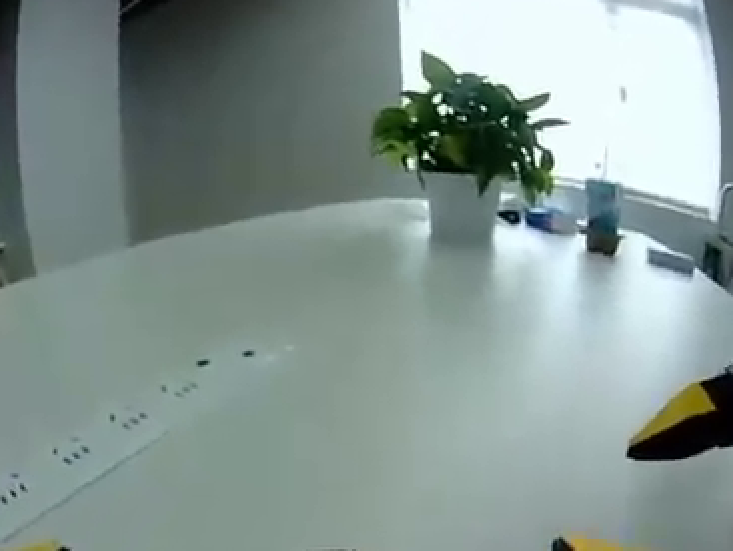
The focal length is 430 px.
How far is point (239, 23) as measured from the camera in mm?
2512

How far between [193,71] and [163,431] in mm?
3234

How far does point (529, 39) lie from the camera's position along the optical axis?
192.9cm

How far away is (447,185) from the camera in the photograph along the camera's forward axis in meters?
0.782

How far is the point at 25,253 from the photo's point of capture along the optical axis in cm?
187.0

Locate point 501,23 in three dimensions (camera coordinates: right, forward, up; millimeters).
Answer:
(786, 1972, 1418)

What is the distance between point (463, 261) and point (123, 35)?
3889mm

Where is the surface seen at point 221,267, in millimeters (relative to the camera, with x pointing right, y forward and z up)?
(-196, 554, 14)

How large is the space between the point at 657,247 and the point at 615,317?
3.062 ft

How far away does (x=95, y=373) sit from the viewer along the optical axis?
0.844 feet

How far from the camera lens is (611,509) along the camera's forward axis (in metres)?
0.152

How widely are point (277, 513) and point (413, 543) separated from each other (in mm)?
58

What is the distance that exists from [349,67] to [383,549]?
2.589 metres

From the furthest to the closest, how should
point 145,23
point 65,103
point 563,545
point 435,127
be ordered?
point 145,23 > point 65,103 > point 435,127 > point 563,545

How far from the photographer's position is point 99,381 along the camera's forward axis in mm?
246

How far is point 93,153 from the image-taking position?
2134mm

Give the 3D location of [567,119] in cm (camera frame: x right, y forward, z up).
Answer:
(107.0, 195.7, 85.3)

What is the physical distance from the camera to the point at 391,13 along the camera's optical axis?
2166 mm

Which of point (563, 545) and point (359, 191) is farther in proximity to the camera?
point (359, 191)

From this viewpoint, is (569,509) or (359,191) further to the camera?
(359,191)

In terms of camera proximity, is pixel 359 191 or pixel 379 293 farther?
pixel 359 191

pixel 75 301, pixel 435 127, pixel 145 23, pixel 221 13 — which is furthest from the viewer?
pixel 145 23

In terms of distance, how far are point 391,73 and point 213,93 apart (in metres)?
1.305
